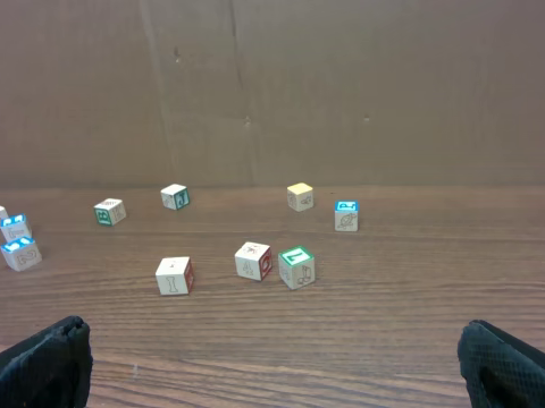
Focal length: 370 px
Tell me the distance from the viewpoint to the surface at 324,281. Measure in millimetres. 400
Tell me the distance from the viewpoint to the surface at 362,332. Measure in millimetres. 330
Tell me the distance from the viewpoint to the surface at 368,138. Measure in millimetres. 586
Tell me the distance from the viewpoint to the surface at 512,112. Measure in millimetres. 530
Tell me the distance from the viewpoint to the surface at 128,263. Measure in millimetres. 470
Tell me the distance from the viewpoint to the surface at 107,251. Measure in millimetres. 505
